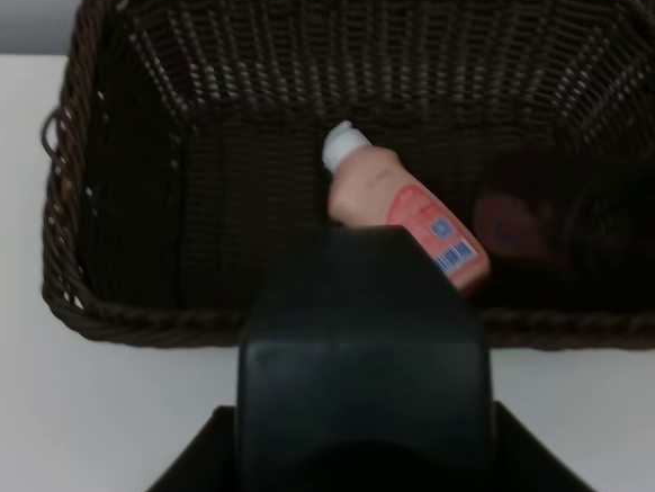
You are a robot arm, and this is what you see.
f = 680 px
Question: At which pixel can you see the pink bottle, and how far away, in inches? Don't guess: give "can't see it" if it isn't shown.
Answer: (x=403, y=215), 13.5 in

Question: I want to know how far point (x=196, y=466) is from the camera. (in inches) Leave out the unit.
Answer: 3.6

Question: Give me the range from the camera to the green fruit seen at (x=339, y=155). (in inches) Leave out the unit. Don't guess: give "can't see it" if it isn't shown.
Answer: can't see it

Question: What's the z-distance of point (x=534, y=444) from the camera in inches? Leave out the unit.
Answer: 3.7

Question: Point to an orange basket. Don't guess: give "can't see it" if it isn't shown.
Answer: can't see it

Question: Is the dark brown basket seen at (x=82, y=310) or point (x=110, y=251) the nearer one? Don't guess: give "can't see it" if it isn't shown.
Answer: dark brown basket seen at (x=82, y=310)

